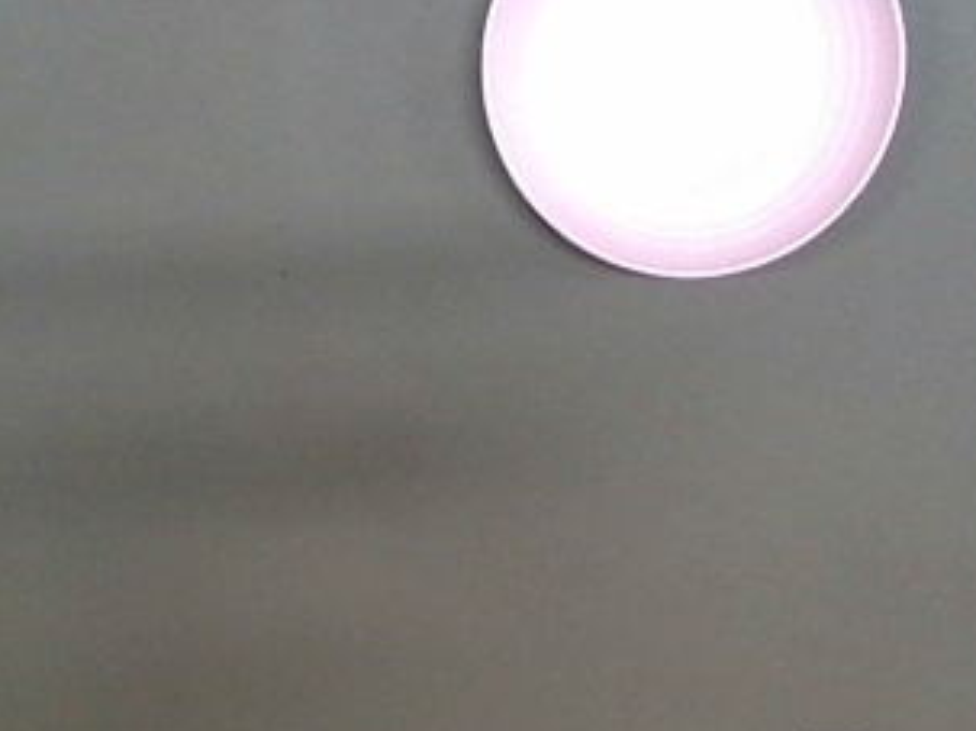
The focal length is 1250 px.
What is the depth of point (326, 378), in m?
0.641
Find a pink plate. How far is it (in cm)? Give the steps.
Location: (690, 56)
Edges: (484, 62), (903, 62)
Size in pixels = 903 - 484 = 419 px
True size ≈ 19.6 cm
Depth = focal length * true size / size in pixels = 1250 * 19.6 / 419 = 58.5 cm
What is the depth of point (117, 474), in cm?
65.6
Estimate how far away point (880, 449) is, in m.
0.636
